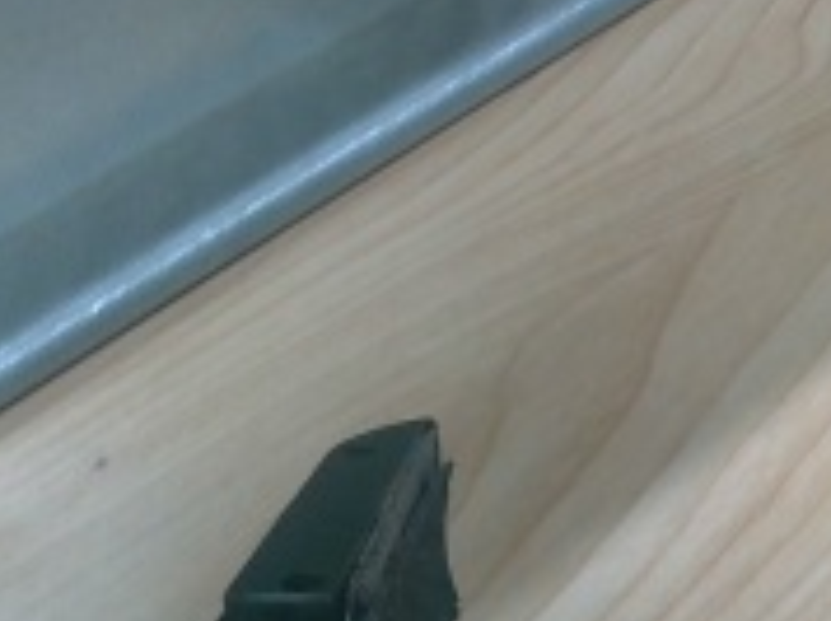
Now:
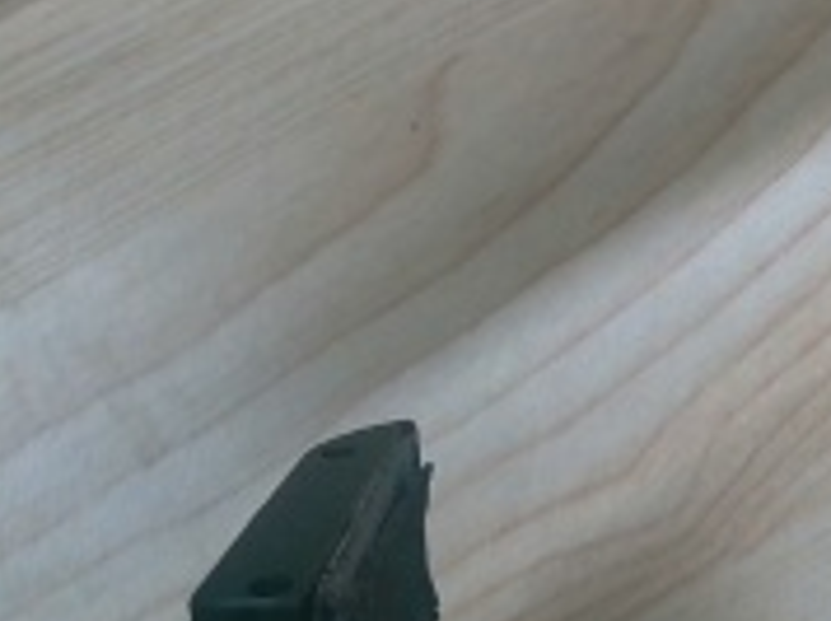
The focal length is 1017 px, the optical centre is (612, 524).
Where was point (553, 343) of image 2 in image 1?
out of view
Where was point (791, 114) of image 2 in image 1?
[561, 537]
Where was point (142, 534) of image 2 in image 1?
out of view
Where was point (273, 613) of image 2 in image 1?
on the gripper
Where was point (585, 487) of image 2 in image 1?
out of view
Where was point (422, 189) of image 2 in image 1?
out of view
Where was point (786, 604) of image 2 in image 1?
out of view
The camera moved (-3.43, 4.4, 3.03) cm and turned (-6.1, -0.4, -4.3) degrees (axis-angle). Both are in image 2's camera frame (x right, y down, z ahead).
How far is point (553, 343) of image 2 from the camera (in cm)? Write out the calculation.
Match in image 1: out of view, so can't triangulate
Depth by eye: about 14.4 cm
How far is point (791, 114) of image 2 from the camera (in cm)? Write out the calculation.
Match in image 1: (561, 537)
Lens distortion: small
With the camera's turn undone = (561, 537) rotated by (6.1, 0.4, 4.3) degrees = (571, 425)
Parallax in y = 425 - 114 = 311 px
Pixels from centre = 425 - 524 = -99 px
Depth = (focal length * move down - pixels from centre * move ahead) / parallax = (1017 * 4.4 - (-99) * 3.03) / 311 = (4474.8 - (-299.97)) / 311 = 4774.77 / 311 = 15.4 cm
